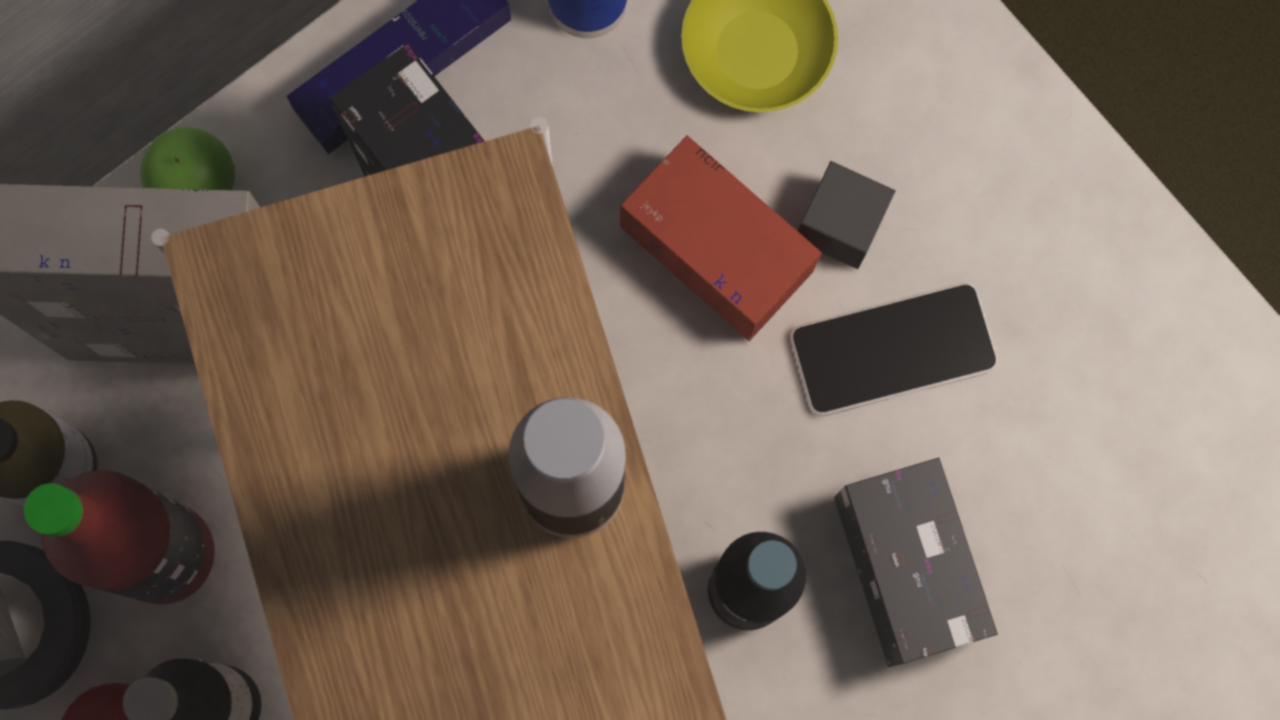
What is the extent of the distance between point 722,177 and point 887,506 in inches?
10.66

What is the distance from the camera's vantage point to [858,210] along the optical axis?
4.800ft

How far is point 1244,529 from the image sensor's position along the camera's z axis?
1.48m

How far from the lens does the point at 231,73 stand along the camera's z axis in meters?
2.20

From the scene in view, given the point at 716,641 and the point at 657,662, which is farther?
the point at 716,641

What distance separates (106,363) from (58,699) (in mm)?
251

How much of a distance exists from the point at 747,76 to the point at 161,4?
2.304 ft

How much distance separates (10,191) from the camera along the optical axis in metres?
1.20

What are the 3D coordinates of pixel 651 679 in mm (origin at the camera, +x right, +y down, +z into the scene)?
(5, 141, 868)

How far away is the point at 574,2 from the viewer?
1.47 metres

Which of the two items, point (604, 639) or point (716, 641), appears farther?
point (716, 641)

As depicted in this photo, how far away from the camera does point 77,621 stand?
1.42 m

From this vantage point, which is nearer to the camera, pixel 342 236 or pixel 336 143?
pixel 342 236

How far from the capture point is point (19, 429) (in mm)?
1349

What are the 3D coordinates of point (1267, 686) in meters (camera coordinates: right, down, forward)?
(0.464, 0.241, 1.456)

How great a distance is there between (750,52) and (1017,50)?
0.21 metres

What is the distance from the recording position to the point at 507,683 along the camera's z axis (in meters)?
0.87
